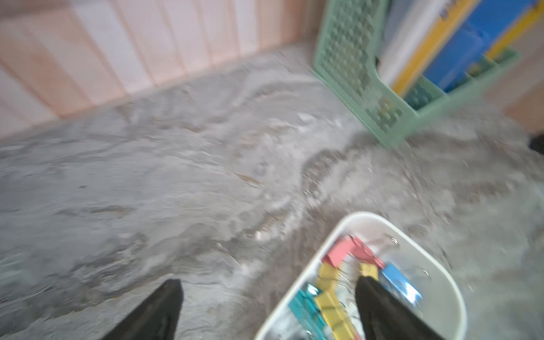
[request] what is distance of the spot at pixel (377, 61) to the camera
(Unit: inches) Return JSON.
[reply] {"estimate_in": 13.8}
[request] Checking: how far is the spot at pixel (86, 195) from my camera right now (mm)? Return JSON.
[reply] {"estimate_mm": 317}
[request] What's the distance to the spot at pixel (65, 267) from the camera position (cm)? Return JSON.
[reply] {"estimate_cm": 26.9}
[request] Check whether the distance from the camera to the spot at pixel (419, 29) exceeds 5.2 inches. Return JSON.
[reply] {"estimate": true}
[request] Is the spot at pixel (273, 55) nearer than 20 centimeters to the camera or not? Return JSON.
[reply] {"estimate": false}
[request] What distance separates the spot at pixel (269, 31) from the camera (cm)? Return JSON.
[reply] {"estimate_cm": 52.1}
